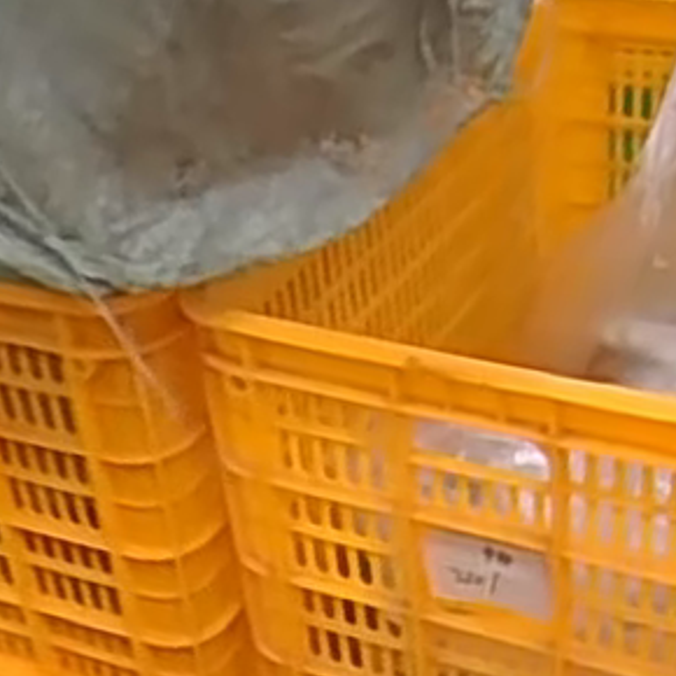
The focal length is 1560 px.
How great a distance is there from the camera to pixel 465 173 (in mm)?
1415

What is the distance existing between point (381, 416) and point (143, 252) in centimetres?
17.1

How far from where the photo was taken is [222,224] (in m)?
0.913

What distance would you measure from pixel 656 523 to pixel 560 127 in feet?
2.062

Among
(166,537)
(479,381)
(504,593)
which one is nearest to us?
(479,381)

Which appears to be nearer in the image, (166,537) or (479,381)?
(479,381)

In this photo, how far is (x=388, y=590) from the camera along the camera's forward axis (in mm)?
1002

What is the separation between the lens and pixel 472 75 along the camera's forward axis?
969mm

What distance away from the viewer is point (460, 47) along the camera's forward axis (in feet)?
3.185

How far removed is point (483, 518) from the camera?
926mm

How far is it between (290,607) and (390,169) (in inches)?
12.02

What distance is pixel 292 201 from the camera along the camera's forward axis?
0.939m

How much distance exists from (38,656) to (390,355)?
0.470m

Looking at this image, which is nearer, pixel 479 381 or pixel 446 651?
pixel 479 381

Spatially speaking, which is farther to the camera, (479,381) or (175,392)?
(175,392)

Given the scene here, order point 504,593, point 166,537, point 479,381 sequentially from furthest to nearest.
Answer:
point 166,537 → point 504,593 → point 479,381

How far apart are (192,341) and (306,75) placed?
180 mm

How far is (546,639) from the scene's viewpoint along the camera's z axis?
3.108 feet

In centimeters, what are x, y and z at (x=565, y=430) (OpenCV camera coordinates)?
(12.5, 5.0, 85.2)

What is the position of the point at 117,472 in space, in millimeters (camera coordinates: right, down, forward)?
(-147, 90, 1040)

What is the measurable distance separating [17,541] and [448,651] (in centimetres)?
33.8

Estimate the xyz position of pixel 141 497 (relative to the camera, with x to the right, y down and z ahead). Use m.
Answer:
(-0.132, 0.107, 1.046)

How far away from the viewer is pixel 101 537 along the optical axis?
3.553 feet
